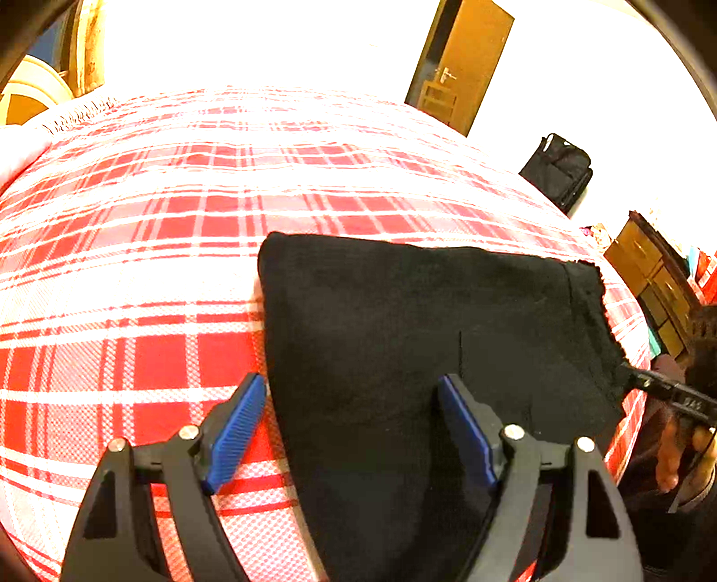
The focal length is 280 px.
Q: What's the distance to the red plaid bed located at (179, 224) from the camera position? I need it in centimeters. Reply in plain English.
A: That's 19.5 cm.
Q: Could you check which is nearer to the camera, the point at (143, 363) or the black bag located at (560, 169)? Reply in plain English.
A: It looks like the point at (143, 363) is nearer.
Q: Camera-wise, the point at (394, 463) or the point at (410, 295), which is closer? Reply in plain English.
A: It looks like the point at (394, 463) is nearer.
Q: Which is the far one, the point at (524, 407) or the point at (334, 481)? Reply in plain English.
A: The point at (524, 407) is the farther one.
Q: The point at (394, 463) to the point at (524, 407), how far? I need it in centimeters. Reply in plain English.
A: Looks like 8.5 cm.
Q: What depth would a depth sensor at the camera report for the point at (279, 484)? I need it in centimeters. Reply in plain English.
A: It's 10.2 cm away.
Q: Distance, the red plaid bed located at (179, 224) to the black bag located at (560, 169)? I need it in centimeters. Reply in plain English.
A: ~237.9 cm
